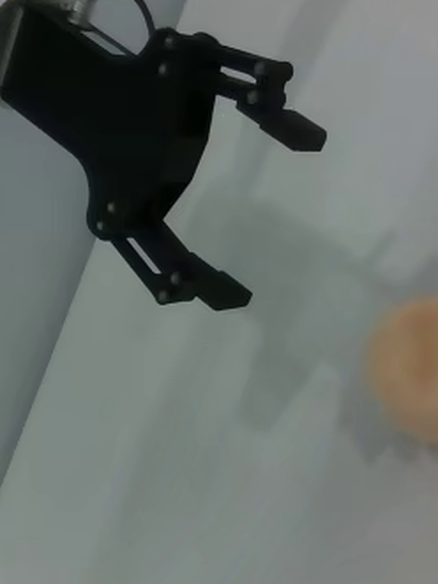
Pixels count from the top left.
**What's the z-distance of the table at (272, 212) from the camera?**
It's roughly 0.685 metres from the lens.

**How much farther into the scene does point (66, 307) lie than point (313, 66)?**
That's about 0.252 metres.

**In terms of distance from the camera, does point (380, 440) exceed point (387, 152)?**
No.

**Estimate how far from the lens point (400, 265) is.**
The depth is 0.547 metres.

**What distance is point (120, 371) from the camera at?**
Approximately 0.813 metres.

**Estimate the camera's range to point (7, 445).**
It's 0.969 metres away.

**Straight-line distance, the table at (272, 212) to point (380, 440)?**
About 0.216 metres, straight-line.

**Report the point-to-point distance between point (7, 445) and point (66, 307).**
~0.139 metres

